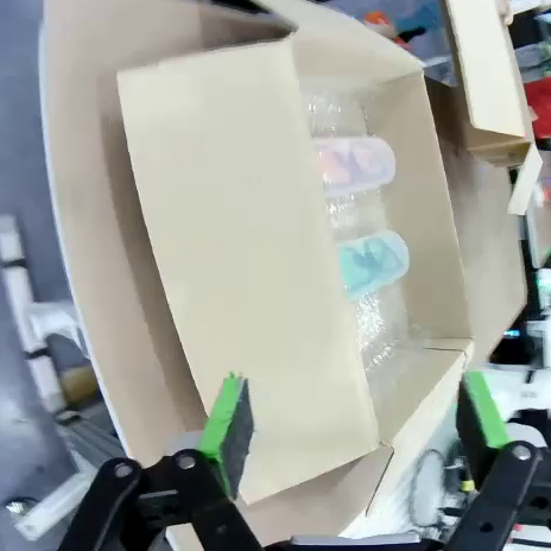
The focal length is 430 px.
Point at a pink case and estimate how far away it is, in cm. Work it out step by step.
Pixel: (356, 166)
Edges: (352, 136), (362, 190)
Size in the image = √((362 - 352)² + (190 - 136)²) = 55 px
Physical size ≈ 6.2 cm
Distance = focal length · physical size / size in the image = 430 · 6.2 / 55 = 48.5 cm
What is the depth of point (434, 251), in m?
0.560
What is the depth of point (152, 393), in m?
0.298
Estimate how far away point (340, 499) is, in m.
0.452
